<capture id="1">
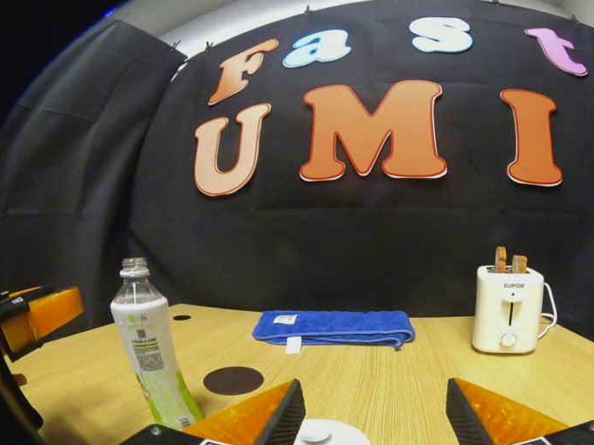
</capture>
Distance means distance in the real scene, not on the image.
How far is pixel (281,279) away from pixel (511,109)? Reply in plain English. ~83.6 centimetres
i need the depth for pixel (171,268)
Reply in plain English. It's 93.3 centimetres away.
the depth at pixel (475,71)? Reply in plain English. It's about 56.3 centimetres away.
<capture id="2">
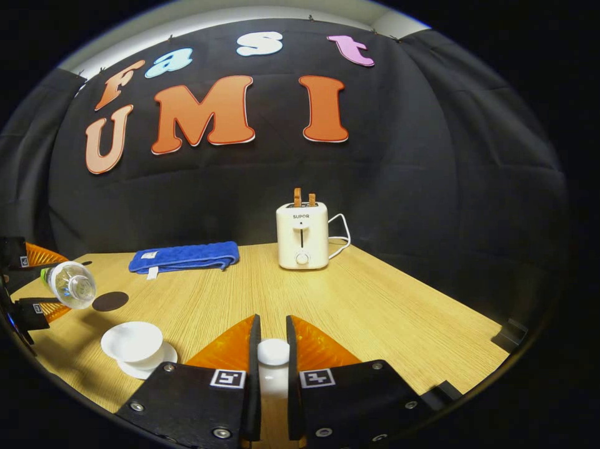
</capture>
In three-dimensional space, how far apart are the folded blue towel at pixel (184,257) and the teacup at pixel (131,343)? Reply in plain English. About 43.3 centimetres.
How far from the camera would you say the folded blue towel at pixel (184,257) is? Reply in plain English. 50.7 centimetres, roughly.
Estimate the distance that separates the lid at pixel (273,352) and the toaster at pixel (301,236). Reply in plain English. The distance is about 37.1 centimetres.
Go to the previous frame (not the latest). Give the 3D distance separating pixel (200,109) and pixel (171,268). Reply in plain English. I get 65.5 centimetres.
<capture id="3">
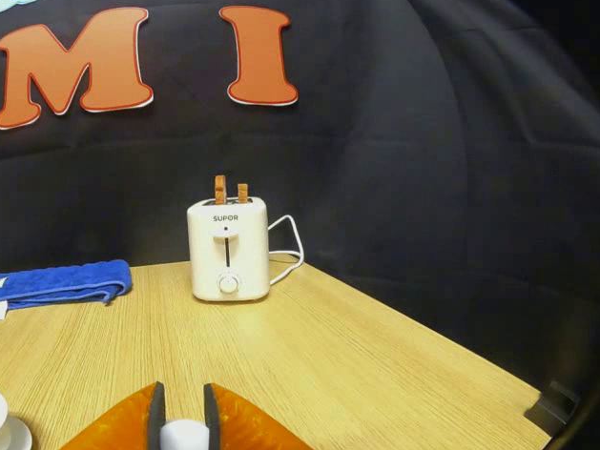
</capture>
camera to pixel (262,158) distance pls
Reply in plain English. About 68.0 centimetres.
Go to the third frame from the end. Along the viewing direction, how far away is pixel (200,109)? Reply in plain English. 92.7 centimetres from the camera.
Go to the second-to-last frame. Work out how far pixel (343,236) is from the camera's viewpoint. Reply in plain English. Estimated at 73.1 centimetres.
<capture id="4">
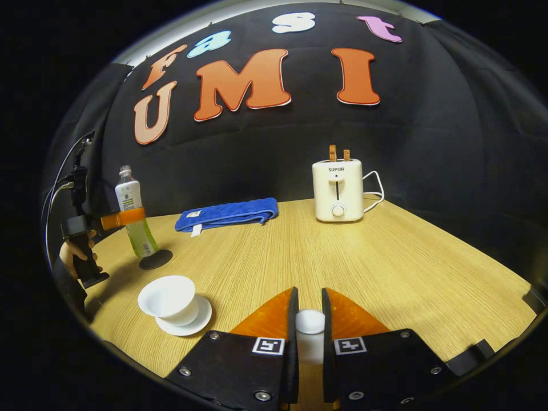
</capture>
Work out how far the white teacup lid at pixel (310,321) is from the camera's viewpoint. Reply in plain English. 9.4 centimetres, roughly.
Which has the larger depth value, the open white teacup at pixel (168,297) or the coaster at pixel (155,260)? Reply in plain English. The coaster is further.
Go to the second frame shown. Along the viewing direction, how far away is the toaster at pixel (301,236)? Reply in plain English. It's about 46.2 centimetres away.
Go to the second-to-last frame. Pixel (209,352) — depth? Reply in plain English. It's about 30.5 centimetres away.
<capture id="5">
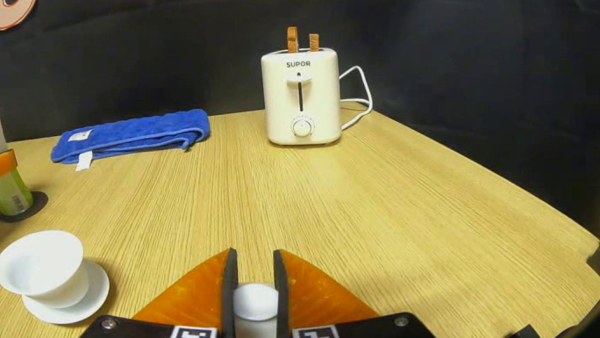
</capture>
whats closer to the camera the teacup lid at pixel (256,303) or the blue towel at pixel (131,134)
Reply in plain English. Going with the teacup lid.
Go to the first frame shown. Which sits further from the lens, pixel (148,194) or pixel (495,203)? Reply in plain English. Pixel (148,194) is the more distant one.
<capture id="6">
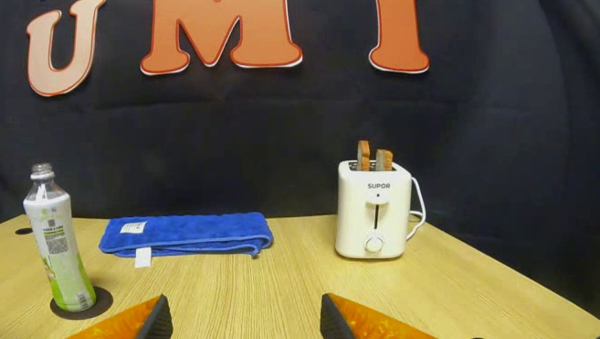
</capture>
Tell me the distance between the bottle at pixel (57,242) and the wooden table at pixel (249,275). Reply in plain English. About 29.2 centimetres apart.
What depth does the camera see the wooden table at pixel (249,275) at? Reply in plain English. It's roughly 43.4 centimetres from the lens.
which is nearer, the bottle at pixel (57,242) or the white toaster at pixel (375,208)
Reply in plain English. The bottle is nearer.
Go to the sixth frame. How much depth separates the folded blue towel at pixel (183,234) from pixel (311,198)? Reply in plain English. Roughly 18.4 centimetres farther from the camera.
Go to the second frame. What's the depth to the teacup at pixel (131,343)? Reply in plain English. Its depth is about 11.1 centimetres.
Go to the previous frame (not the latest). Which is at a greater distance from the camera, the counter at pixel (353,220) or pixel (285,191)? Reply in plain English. Pixel (285,191) lies farther out.
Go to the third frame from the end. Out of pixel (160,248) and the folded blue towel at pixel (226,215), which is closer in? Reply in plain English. Pixel (160,248) is closer to the camera.
